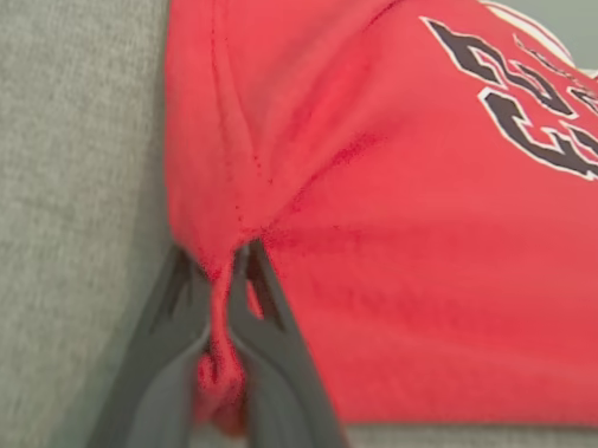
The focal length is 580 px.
The z-distance from the camera to the spot at (x=68, y=442) is 84 mm.
A string stretched from the spot at (x=515, y=70) to the spot at (x=548, y=144) would measure 45 mm.
The spot at (x=306, y=118) appears at a camera distance of 148 mm.
